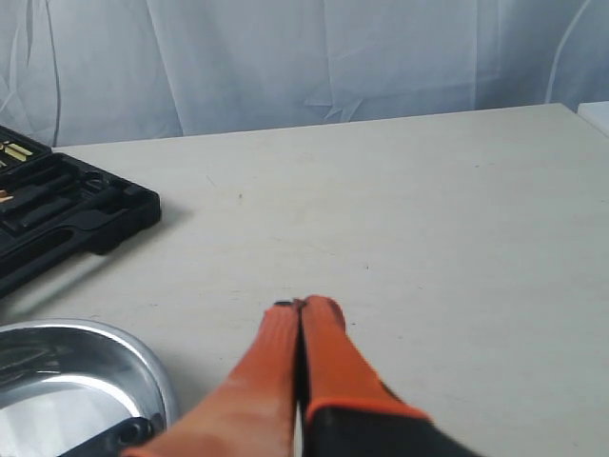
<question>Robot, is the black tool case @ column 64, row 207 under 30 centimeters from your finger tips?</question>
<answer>nope</answer>
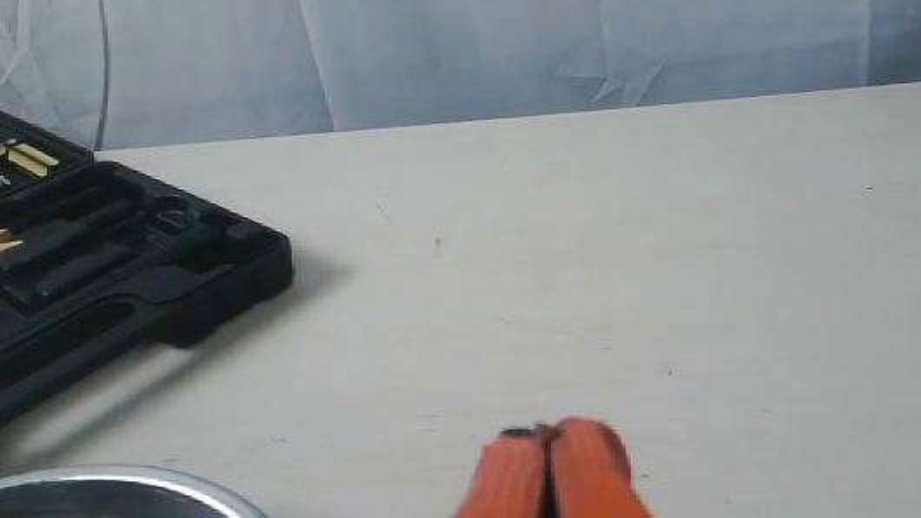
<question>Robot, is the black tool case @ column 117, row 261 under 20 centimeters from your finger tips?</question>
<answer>nope</answer>
